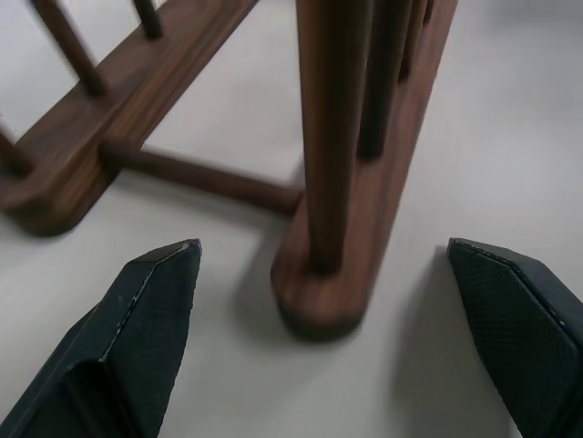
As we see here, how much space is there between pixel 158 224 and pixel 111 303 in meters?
0.06

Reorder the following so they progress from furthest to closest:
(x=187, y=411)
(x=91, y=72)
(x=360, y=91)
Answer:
1. (x=91, y=72)
2. (x=187, y=411)
3. (x=360, y=91)

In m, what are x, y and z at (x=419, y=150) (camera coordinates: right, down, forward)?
(0.045, -0.025, 0.127)

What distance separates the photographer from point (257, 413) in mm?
83

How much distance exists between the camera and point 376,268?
0.310 feet

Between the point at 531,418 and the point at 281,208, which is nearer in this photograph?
the point at 531,418

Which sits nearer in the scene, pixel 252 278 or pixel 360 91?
pixel 360 91

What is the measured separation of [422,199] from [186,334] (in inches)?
3.19

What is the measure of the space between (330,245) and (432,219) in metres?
0.05

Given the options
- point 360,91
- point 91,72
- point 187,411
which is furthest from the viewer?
point 91,72

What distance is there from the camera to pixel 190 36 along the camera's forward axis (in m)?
0.16

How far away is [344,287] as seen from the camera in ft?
0.29

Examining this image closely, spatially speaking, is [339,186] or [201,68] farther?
[201,68]

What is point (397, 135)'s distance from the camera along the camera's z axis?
0.12 m

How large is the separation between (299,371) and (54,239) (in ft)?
0.30

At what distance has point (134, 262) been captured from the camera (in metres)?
0.08

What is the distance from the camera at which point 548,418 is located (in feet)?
0.20

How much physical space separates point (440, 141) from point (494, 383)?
8.1 cm

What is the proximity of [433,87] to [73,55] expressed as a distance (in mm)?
139

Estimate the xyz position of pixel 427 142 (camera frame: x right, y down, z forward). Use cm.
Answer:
(4.9, -2.8, 12.8)

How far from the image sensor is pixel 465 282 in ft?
0.29

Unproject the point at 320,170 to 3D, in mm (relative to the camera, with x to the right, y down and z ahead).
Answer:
(5, -9, 64)

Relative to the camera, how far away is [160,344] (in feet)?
0.24
